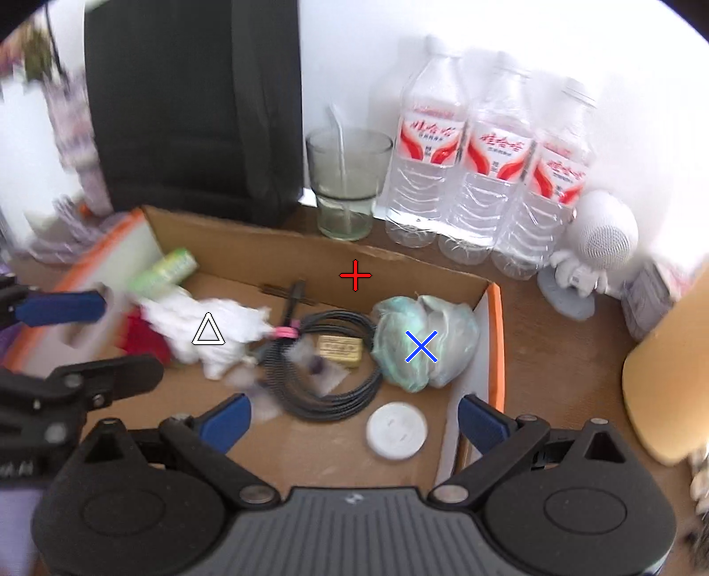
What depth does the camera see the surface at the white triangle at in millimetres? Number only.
232
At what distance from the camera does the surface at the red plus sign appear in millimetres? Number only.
253
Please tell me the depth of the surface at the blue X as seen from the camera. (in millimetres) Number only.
209
